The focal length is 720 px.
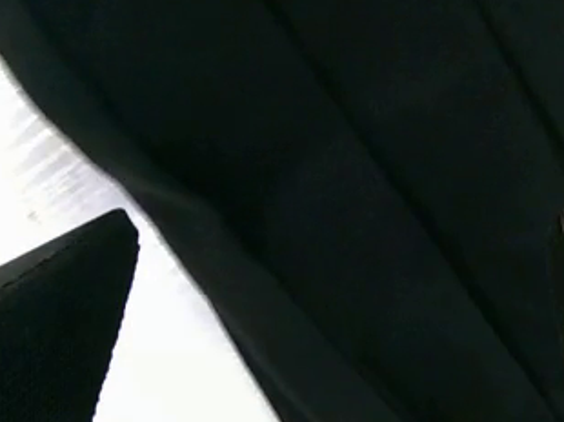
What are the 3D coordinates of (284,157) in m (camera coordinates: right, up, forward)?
(0.001, 0.015, 0.197)

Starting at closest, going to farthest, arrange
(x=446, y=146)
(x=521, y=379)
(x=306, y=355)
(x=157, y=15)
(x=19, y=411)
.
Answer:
(x=19, y=411), (x=157, y=15), (x=446, y=146), (x=306, y=355), (x=521, y=379)

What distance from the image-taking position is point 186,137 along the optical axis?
19.1 centimetres

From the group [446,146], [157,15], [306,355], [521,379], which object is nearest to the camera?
[157,15]

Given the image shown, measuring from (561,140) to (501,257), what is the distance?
43mm

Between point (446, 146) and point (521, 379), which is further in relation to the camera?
point (521, 379)

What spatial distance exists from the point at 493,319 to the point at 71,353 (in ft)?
0.501

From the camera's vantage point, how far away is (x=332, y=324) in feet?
0.730

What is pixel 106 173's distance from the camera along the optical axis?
193 millimetres

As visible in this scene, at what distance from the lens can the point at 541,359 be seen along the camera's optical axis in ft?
0.813

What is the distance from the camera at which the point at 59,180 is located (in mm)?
202

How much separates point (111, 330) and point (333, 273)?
0.087 metres

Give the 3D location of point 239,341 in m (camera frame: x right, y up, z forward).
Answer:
(-0.013, -0.041, 0.238)

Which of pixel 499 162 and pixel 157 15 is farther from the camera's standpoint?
pixel 499 162

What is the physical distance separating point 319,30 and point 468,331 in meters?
0.113

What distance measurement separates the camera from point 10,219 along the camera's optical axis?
8.12 inches

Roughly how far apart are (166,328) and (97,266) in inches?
4.04

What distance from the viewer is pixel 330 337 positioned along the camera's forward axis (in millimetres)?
224

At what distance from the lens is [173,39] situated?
0.178 meters

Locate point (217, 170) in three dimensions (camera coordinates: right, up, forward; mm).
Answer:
(-17, 11, 196)

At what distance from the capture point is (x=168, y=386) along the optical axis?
0.800 feet

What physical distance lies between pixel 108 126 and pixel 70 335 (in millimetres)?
77

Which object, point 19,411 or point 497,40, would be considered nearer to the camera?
point 19,411
